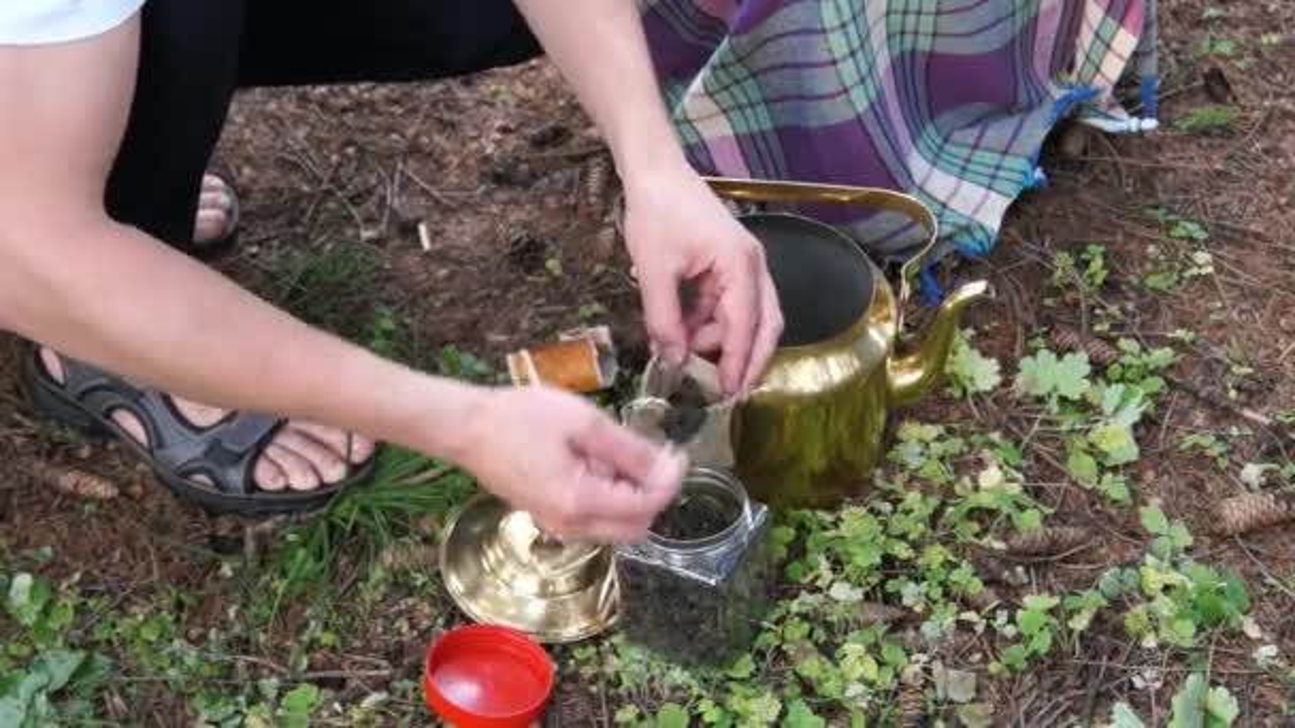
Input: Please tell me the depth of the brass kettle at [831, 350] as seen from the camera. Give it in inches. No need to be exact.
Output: 68 in, roughly.
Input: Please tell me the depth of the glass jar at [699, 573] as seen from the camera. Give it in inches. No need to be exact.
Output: 67 in, roughly.
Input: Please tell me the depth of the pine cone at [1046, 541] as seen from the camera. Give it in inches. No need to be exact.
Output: 73 in, roughly.
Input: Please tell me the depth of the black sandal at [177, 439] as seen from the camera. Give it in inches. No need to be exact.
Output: 74 in, roughly.
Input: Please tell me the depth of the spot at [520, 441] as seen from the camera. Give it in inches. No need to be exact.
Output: 56 in, roughly.
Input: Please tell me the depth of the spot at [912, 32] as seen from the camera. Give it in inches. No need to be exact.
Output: 79 in, roughly.
